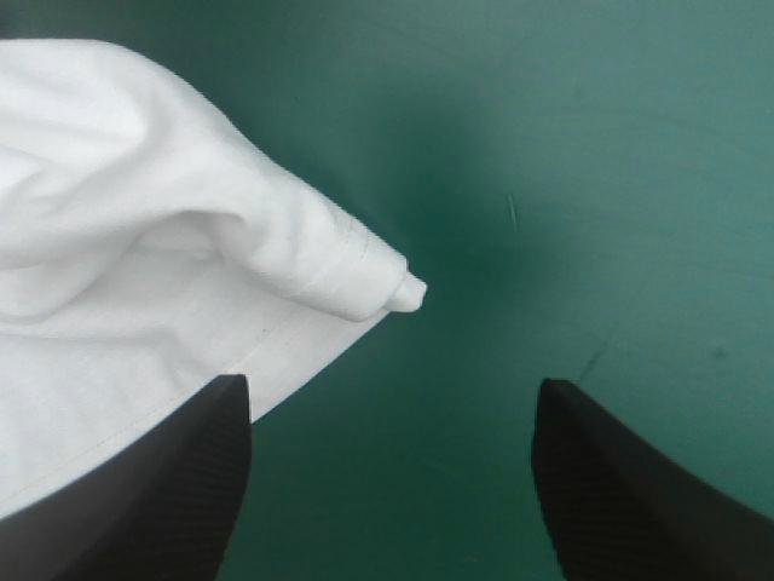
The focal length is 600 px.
axial distance tip to the cloth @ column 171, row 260 (centimeters):
7
the cloth L/R of the jaws:
left
EE-frame vertical error the cloth (centimeters):
up: 1
